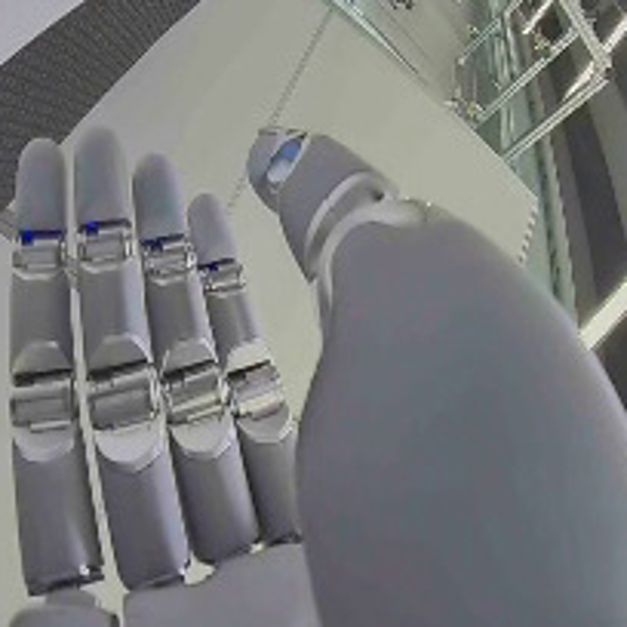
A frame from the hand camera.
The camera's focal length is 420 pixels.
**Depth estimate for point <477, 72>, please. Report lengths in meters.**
2.897 m

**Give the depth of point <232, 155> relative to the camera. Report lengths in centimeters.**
120.7 cm

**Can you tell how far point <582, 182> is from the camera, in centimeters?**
258.3 cm

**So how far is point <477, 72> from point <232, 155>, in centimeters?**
254.8 cm

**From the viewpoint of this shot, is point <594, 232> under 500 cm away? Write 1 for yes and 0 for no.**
1

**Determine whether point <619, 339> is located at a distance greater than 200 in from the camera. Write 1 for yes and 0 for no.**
0

